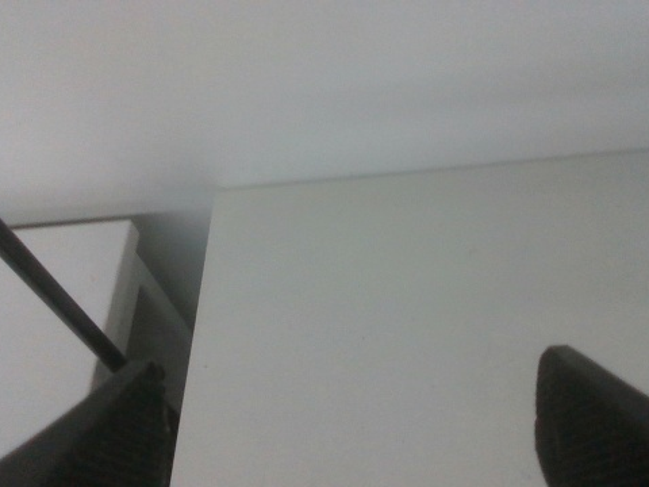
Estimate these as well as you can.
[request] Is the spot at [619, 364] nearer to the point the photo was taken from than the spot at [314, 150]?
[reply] Yes
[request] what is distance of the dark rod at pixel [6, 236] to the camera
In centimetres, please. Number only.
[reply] 41.9
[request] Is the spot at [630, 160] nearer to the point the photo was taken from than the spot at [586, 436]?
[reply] No
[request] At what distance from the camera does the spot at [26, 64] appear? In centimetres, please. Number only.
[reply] 58.2
